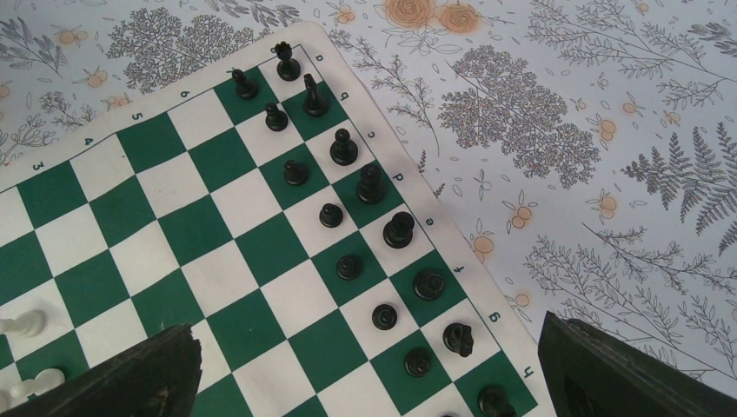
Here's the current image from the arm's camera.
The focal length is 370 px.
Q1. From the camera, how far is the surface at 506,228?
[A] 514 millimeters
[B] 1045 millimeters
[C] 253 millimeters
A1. C

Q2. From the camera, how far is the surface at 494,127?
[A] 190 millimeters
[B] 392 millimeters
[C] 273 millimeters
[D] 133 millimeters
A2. C

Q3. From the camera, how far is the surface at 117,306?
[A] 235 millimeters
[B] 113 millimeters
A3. A

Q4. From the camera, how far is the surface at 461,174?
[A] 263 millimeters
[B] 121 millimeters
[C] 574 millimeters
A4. A

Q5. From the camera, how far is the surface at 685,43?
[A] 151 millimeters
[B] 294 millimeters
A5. B

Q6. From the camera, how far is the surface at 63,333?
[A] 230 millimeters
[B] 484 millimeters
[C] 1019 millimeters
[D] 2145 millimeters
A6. A

